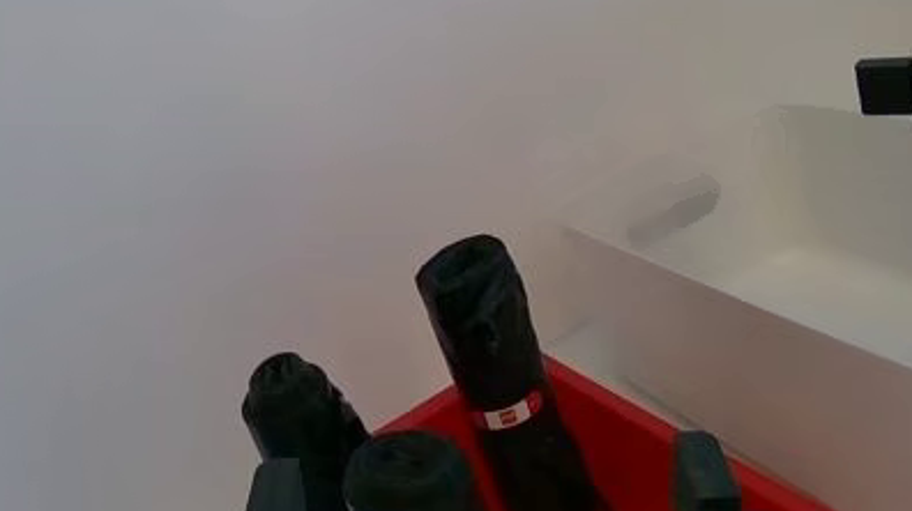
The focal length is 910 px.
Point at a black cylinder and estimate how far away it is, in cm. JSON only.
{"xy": [470, 284], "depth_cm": 39.8}
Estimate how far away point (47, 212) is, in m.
0.466
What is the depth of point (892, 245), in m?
0.563
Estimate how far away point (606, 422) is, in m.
0.441
